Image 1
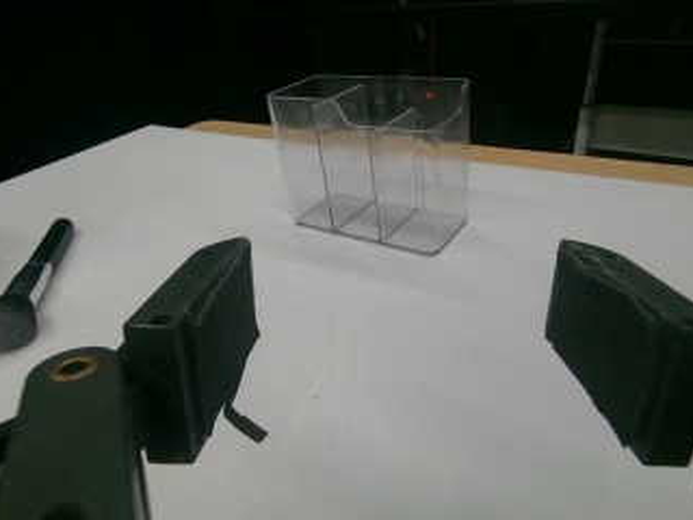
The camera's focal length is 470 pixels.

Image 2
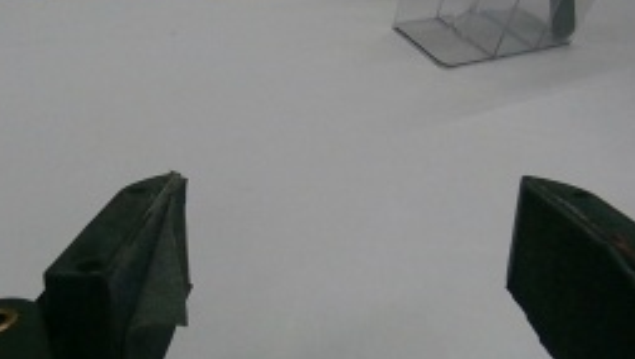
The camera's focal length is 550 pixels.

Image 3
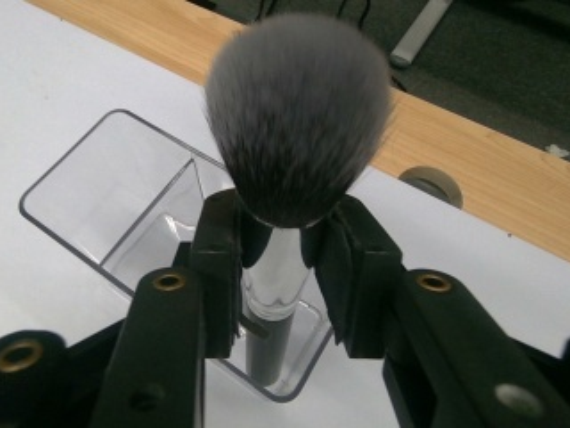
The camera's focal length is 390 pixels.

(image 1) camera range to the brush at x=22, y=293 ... 305 mm.
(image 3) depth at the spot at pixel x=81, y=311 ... 222 mm.
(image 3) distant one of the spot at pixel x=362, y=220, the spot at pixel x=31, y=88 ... The spot at pixel x=31, y=88.
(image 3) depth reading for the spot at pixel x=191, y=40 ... 355 mm.
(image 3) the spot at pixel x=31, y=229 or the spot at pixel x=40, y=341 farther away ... The spot at pixel x=31, y=229.
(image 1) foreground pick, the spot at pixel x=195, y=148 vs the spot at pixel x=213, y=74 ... The spot at pixel x=195, y=148.
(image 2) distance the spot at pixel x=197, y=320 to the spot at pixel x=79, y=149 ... 103 mm.
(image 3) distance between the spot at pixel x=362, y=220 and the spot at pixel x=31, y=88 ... 319 mm.
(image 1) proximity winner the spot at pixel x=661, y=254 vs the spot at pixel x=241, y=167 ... The spot at pixel x=661, y=254.
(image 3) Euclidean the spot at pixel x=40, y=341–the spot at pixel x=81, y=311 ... 189 mm.
